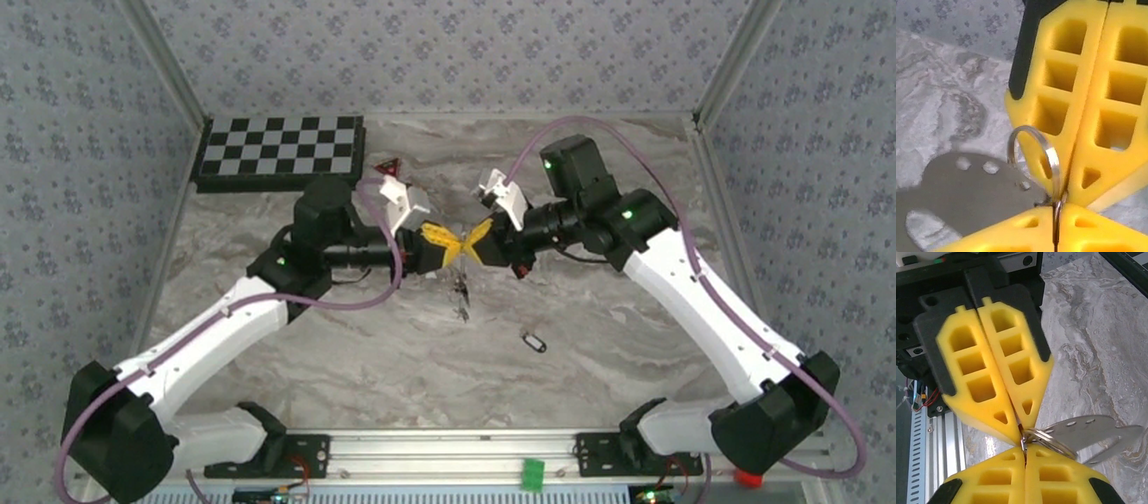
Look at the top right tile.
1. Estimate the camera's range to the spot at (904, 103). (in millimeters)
Looks like 545 mm.
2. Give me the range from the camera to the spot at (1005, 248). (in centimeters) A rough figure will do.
Looks like 7 cm.
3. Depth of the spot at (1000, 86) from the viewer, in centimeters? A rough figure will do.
The depth is 62 cm.
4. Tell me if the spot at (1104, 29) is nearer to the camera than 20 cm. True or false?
true
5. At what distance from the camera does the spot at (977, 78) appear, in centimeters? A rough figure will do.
Maybe 63 cm.
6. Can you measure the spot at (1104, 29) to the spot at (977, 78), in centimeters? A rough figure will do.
Looks like 55 cm.
